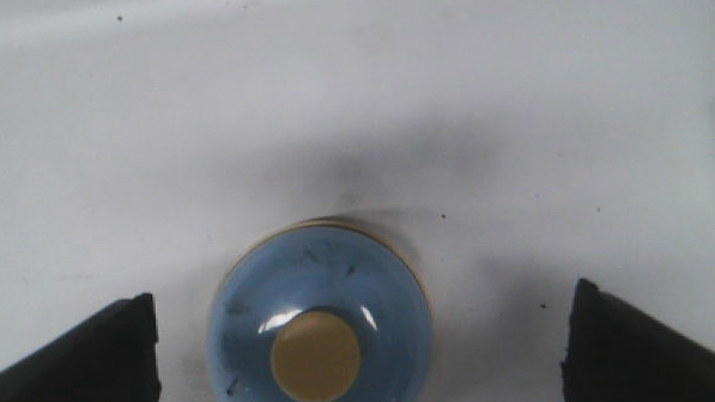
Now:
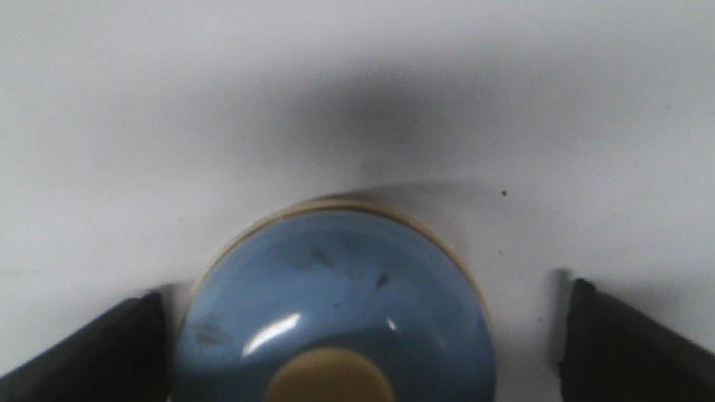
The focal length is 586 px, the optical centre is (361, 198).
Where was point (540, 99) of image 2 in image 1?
[468, 149]
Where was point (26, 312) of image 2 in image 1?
[95, 307]
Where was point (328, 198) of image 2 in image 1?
[316, 221]
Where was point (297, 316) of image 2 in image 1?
[295, 294]
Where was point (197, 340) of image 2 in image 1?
[226, 312]
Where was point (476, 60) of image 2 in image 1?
[421, 121]
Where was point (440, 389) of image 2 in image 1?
[389, 342]
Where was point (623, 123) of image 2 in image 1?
[527, 166]
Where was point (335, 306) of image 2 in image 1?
[320, 287]
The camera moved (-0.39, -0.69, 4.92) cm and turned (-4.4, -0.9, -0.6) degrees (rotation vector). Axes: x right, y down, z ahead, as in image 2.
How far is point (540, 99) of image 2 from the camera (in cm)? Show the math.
Match in image 1: (468, 149)
Lens distortion: small
Corrected for the turn = (468, 149) rotated by (4.4, 0.9, 0.6) degrees = (479, 104)
Shift in x = 479 - 540 = -61 px
Pixels from centre = 479 - 361 = 118 px
Depth = (focal length * move right - pixels from centre * move ahead) / shift = (586 * (-0.39) - 118 * 4.92) / (-61) = (-228.54 - 580.56) / (-61) = -809.1 / (-61) = 13.3 cm
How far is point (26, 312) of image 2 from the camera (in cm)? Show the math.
Match in image 1: (95, 307)
Lens distortion: small
Corrected for the turn = (95, 307) rotated by (4.4, 0.9, 0.6) degrees = (108, 258)
Shift in x = 108 - 26 = 82 px
Pixels from centre = 108 - 361 = -253 px
Depth = (focal length * move right - pixels from centre * move ahead) / shift = (586 * (-0.39) - (-253) * 4.92) / 82 = (-228.54 - (-1244.76)) / 82 = 1016.22 / 82 = 12.4 cm
